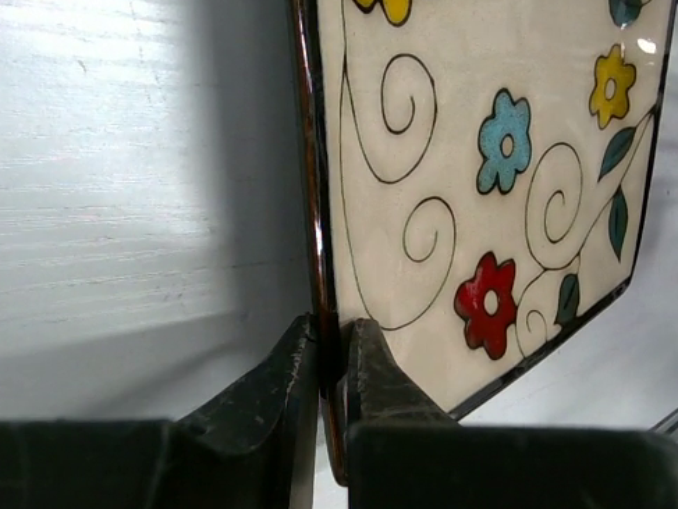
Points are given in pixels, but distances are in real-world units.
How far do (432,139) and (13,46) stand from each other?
0.108 m

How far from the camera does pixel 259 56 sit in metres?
0.139

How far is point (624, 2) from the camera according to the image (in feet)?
0.748

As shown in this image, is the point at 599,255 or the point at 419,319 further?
the point at 599,255

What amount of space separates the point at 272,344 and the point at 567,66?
0.513 feet

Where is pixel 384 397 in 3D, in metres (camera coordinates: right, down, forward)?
(0.008, 0.024, 0.089)

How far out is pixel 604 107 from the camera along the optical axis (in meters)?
0.239

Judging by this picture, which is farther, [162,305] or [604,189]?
[604,189]

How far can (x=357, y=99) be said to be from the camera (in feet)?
0.462

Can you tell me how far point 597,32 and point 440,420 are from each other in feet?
0.671

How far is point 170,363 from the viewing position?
143mm

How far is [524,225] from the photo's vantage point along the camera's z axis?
21.2 cm

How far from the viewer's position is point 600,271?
26.8 cm

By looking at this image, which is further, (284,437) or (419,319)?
(419,319)

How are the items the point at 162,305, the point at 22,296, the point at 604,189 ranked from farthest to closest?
the point at 604,189, the point at 162,305, the point at 22,296

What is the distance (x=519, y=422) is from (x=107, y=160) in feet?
0.773

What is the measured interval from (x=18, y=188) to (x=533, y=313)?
0.189m

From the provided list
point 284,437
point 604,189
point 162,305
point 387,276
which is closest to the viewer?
point 284,437

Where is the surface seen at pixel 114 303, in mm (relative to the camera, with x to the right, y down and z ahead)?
(-53, 12, 130)

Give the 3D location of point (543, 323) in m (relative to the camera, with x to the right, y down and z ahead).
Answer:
(0.088, 0.030, 0.232)

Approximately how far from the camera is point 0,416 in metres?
0.120

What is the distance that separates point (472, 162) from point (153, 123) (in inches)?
4.05

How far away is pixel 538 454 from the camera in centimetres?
3.2
